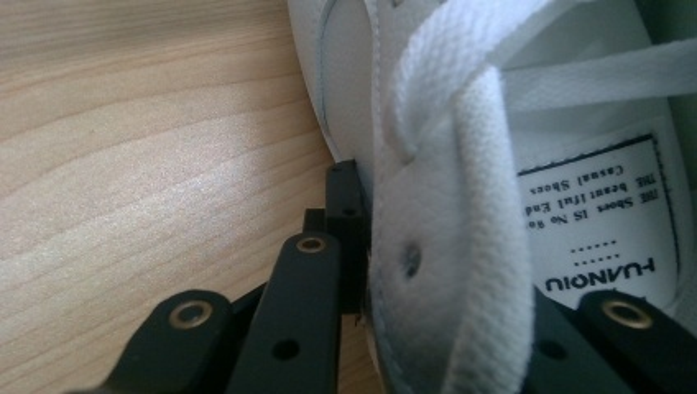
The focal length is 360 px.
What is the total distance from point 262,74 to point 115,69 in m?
0.050

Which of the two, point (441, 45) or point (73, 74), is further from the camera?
point (73, 74)

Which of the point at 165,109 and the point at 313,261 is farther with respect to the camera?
the point at 165,109

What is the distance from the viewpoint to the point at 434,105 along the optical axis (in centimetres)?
6.9

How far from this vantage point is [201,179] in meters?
0.122

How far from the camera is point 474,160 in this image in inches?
2.44

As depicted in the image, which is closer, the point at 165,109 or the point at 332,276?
the point at 332,276

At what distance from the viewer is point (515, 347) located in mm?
53

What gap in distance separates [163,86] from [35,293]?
2.91 inches

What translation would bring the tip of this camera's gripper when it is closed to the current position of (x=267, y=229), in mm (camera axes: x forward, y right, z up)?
(13, -39, -4)

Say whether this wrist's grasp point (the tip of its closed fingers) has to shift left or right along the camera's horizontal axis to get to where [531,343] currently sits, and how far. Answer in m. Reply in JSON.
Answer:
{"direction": "right", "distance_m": 0.019}

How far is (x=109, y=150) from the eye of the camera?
113 mm

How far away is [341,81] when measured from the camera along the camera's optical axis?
0.349 feet

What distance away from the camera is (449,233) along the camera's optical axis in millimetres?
62

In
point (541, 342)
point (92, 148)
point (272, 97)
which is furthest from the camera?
point (272, 97)

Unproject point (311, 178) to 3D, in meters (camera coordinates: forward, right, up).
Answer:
(0.139, -0.014, 0.007)

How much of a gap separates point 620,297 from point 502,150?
35mm

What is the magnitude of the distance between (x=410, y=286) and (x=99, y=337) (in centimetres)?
9.1

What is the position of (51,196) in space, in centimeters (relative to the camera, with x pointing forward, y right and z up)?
(10.4, -8.7, 0.0)

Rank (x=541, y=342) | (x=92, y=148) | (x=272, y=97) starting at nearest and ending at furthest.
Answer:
1. (x=541, y=342)
2. (x=92, y=148)
3. (x=272, y=97)

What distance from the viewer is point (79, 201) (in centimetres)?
10.6

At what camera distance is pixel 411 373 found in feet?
0.216

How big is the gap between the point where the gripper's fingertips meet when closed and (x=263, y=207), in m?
0.043

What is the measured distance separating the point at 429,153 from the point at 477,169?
0.41 inches

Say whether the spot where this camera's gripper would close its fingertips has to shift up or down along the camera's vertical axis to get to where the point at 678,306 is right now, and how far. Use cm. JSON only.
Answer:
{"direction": "down", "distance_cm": 2.7}

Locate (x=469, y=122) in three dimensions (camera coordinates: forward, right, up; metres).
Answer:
(0.064, 0.022, 0.014)

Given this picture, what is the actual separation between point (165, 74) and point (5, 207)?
62 mm
